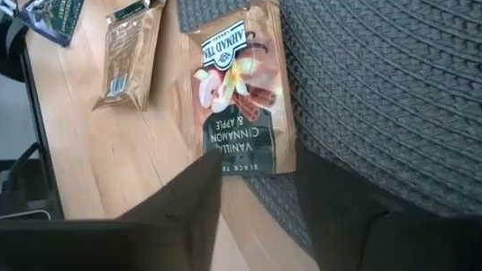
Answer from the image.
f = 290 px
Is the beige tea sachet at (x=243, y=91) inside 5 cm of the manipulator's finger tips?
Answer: yes
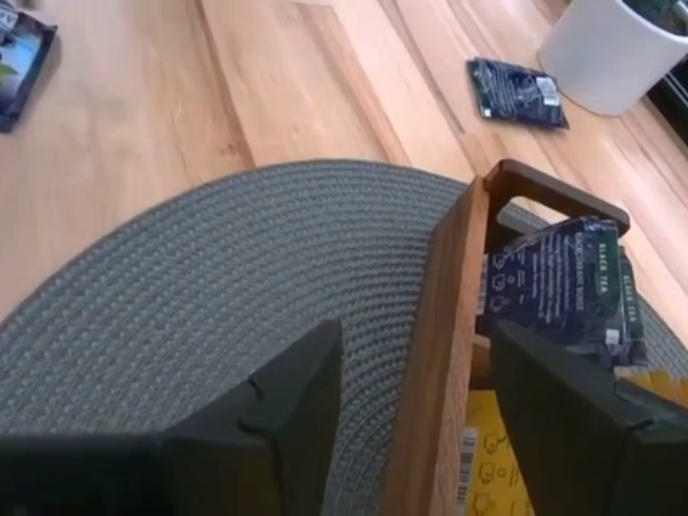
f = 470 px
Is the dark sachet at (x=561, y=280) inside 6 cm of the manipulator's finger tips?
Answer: no
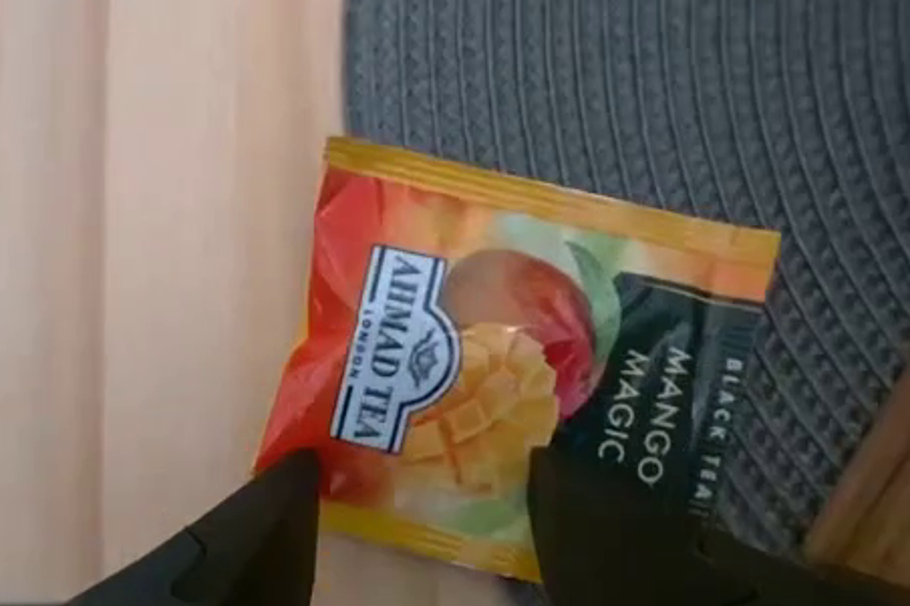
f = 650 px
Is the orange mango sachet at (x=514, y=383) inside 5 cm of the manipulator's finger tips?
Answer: yes
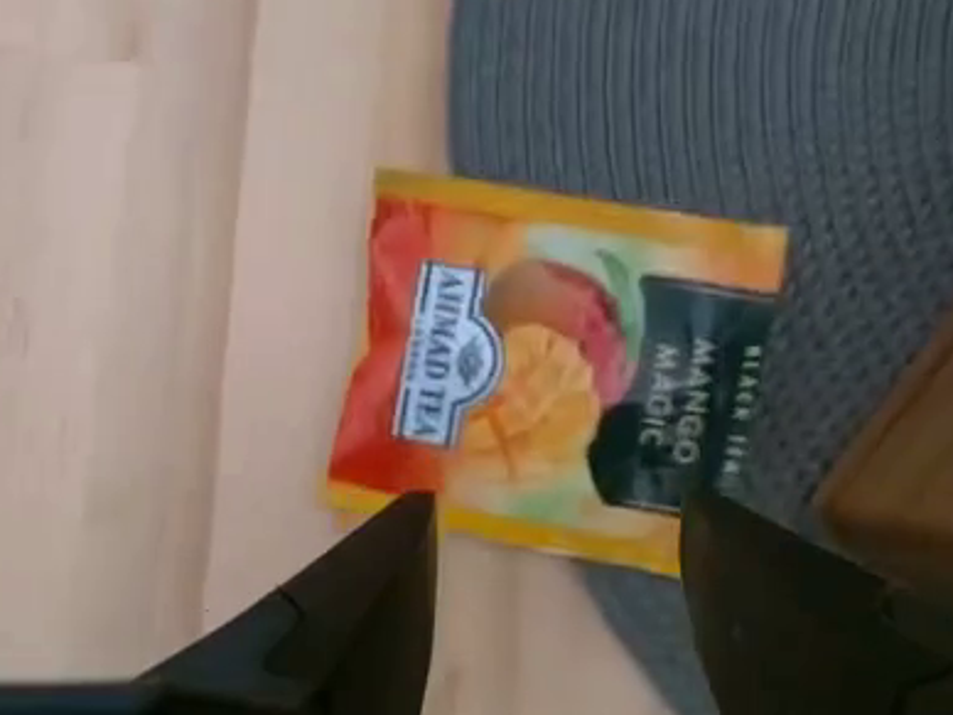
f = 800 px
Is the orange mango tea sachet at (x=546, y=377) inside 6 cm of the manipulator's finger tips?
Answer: yes
